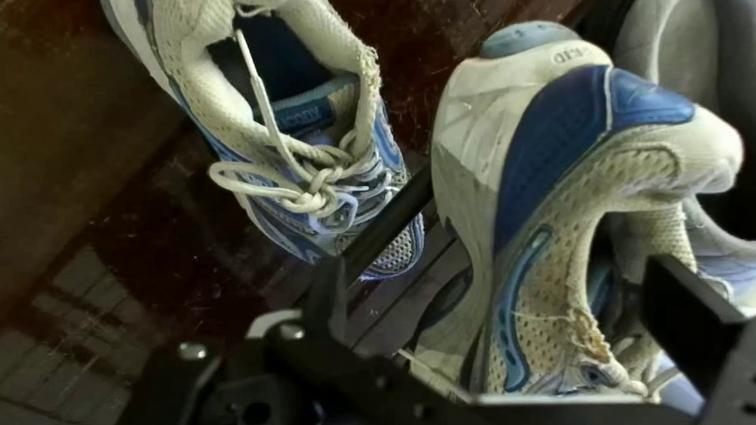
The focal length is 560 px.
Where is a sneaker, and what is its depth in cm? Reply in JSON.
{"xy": [241, 39], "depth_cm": 24.5}
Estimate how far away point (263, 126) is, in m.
0.265
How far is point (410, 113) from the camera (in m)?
0.418
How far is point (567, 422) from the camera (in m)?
0.091
